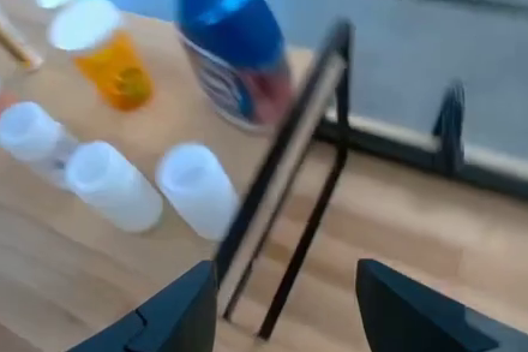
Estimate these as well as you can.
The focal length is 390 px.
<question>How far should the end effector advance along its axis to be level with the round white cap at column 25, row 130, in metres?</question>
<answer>0.133m forward.</answer>
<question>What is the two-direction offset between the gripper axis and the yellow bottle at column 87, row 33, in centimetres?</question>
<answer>The gripper should go 11.7cm to the left and 7.4cm up.</answer>
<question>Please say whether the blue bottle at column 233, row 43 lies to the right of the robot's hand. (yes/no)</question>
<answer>No</answer>
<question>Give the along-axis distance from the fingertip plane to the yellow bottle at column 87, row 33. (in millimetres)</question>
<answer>171mm in the pointing direction.</answer>
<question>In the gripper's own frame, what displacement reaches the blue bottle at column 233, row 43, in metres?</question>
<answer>Measured from the fingertips in the gripper's frame, the blue bottle at column 233, row 43 lies 0.022m to the left, 0.065m up and 0.116m forward.</answer>
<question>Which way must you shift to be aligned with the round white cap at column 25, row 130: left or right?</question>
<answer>Left for the round white cap at column 25, row 130.</answer>
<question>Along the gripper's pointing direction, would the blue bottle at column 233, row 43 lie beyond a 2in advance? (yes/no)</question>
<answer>Yes</answer>
